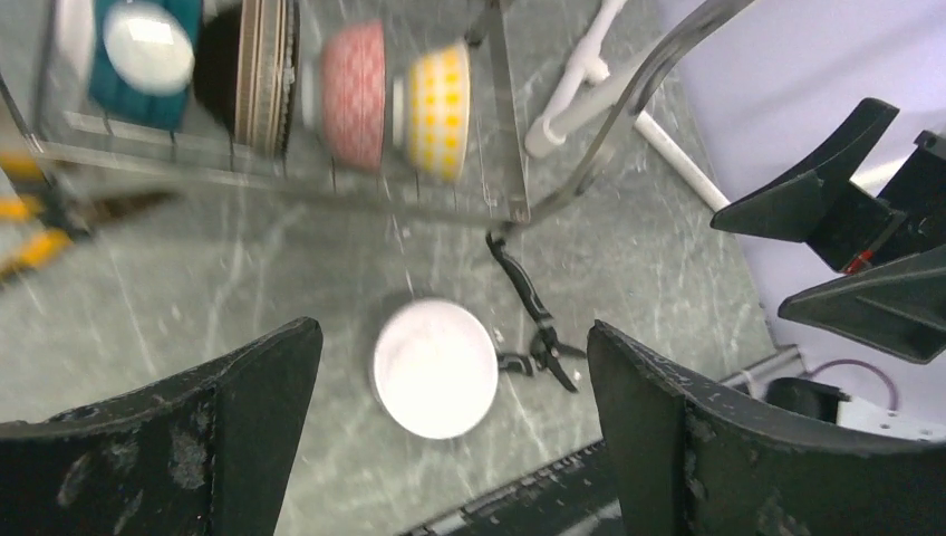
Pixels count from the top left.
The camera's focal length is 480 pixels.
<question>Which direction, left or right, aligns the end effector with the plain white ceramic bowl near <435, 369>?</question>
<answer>Left</answer>
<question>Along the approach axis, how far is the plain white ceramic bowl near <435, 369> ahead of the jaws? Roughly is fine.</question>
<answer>0.11 m</answer>
